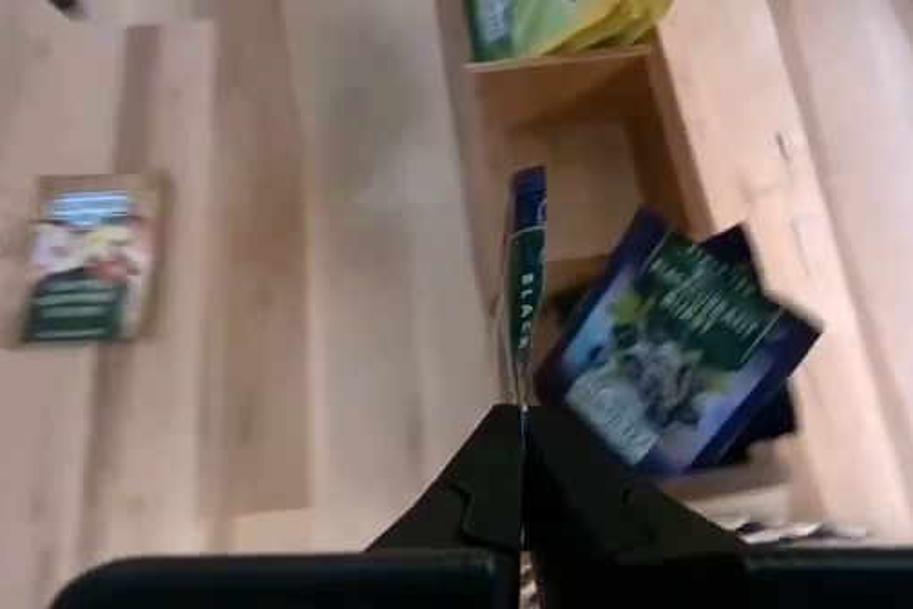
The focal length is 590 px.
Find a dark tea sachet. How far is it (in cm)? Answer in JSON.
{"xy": [680, 352], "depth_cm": 18.4}
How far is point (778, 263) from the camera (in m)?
0.246
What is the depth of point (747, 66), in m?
0.273
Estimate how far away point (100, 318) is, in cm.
23.6
